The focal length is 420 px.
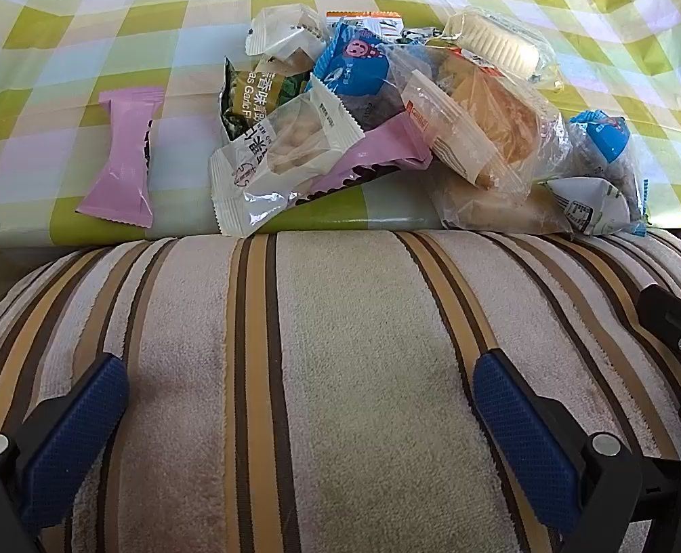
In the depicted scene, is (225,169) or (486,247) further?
(225,169)

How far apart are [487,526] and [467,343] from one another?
0.057 meters

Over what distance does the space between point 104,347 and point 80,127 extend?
0.571ft

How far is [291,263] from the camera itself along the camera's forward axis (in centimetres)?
14.9

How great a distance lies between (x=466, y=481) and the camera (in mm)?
91

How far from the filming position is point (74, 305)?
13.0 cm

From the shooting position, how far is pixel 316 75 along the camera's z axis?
0.207 meters

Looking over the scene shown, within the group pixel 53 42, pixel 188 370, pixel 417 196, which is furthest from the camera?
pixel 53 42

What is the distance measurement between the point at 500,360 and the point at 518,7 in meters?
0.450

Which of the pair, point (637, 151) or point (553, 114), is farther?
point (637, 151)

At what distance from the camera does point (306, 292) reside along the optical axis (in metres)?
0.137

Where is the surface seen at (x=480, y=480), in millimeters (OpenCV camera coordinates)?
(35, 51, 91)

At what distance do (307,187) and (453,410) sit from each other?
12.0 centimetres

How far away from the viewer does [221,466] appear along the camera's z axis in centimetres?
9.2

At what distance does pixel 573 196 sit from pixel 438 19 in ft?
0.765

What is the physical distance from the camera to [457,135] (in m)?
0.168

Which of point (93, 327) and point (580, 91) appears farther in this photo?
point (580, 91)

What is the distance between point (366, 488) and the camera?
3.53 inches

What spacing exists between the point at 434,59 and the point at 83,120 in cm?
22.4

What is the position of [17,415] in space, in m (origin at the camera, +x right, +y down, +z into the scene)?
(-0.095, 0.045, 0.093)

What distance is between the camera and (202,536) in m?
0.078

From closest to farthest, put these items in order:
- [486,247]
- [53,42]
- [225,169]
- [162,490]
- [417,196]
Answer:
[162,490], [486,247], [225,169], [417,196], [53,42]

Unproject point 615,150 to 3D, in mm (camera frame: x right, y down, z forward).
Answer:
(170, -71, 206)
